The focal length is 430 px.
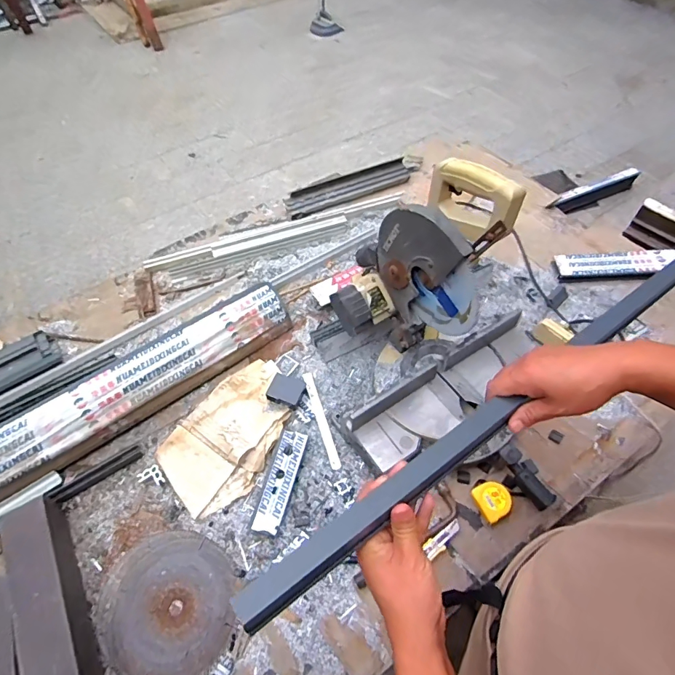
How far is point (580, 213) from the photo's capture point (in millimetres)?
2414

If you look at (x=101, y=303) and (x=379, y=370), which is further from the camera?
(x=101, y=303)

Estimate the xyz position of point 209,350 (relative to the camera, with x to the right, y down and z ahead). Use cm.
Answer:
(-29.9, 3.0, 100.1)

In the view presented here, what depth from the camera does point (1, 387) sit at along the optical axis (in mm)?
1031

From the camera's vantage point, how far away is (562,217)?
1332 millimetres

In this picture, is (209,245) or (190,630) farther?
(209,245)

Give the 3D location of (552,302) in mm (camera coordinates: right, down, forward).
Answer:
(576, -93, 1151)

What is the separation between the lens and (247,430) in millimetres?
967

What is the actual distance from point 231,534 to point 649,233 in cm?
142.7

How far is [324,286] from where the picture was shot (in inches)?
44.54

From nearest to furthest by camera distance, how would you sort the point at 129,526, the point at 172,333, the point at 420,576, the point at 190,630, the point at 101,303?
1. the point at 420,576
2. the point at 190,630
3. the point at 129,526
4. the point at 172,333
5. the point at 101,303

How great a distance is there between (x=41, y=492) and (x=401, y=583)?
2.580 ft

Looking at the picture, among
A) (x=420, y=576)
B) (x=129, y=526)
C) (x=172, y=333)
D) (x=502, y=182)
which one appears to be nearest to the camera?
(x=420, y=576)

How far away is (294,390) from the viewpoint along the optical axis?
1007 mm

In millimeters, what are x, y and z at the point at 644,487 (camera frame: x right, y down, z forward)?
(1177, 577, 1650)

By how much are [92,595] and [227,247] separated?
0.890 meters

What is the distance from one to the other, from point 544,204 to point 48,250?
95.46 inches

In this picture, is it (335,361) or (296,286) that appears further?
(296,286)

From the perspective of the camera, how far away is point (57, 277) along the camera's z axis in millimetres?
2218

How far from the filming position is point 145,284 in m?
1.197

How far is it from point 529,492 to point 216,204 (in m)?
2.275

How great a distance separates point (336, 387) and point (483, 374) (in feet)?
1.105

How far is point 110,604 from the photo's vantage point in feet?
2.626
